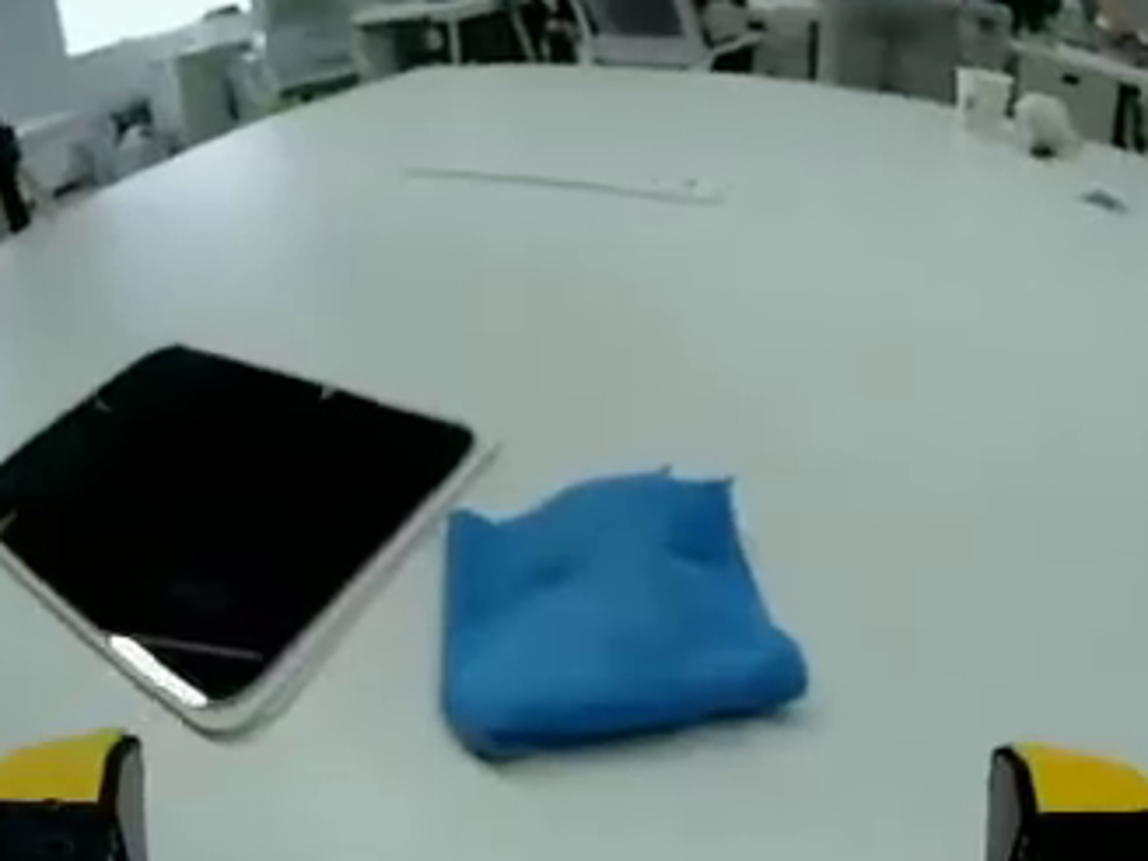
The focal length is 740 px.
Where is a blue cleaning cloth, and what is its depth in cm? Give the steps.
Location: (603, 614)
Edges: (446, 636), (753, 583)
Span in pixels = √((753 - 446)² + (636 - 583)²) = 312 px
Physical span ≈ 9.3 cm
Depth = focal length · physical span / span in pixels = 740 · 9.3 / 312 = 22.1 cm
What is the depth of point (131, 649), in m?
0.215
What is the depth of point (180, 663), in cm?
21.1
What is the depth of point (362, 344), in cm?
38.1
